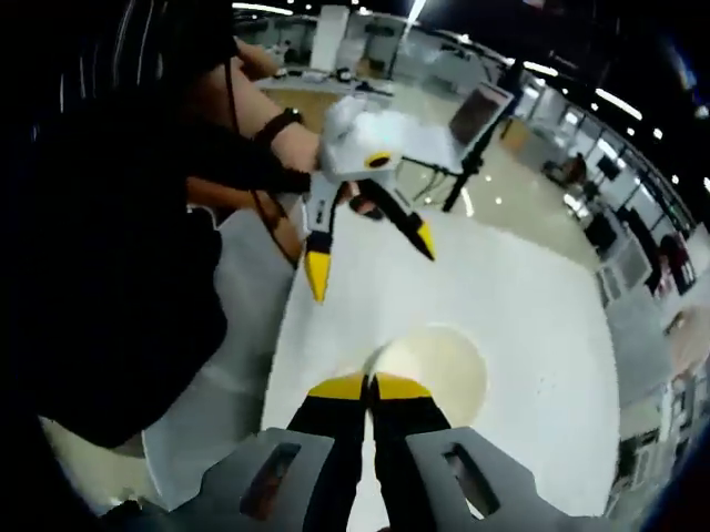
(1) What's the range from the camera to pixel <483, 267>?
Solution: 55.8 cm
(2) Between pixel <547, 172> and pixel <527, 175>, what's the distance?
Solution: 68.1 cm
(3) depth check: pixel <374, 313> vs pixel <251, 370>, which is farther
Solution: Pixel <374, 313>
